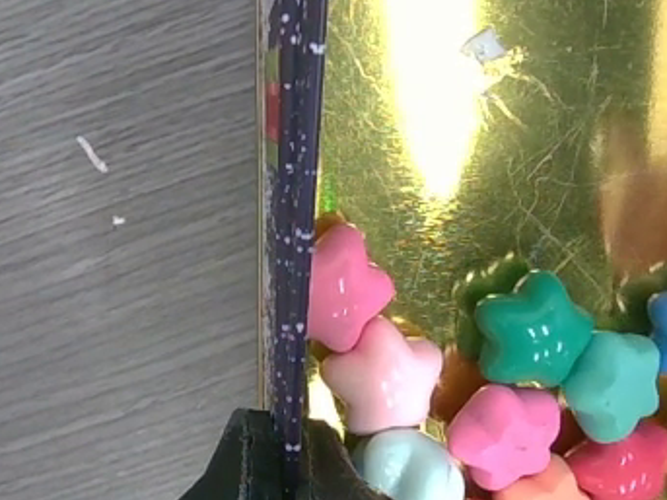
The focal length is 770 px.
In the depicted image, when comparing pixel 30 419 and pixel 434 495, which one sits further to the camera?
pixel 30 419

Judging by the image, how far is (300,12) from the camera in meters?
0.106

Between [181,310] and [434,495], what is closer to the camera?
[434,495]

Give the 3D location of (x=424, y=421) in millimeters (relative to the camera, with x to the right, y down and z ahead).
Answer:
(22, 41, 180)

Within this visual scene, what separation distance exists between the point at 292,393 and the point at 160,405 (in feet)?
0.330

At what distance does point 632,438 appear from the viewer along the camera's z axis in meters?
0.178

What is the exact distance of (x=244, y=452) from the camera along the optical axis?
115 mm

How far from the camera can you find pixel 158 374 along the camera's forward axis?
199mm

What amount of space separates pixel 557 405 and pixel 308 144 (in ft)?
0.342

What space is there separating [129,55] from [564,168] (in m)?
0.111

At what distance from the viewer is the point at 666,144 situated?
0.192 metres

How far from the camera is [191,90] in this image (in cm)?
19.6

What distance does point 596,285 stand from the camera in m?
0.191

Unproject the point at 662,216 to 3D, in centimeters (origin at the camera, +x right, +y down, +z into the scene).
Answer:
(8.0, -0.8, 19.2)

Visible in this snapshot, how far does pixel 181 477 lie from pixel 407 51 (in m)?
0.124

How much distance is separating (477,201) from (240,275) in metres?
0.062

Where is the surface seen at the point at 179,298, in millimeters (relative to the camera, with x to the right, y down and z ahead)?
(-40, 13, 198)

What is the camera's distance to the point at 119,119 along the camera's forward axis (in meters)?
0.196

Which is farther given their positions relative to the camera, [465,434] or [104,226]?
[104,226]

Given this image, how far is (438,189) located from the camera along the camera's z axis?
18.9cm
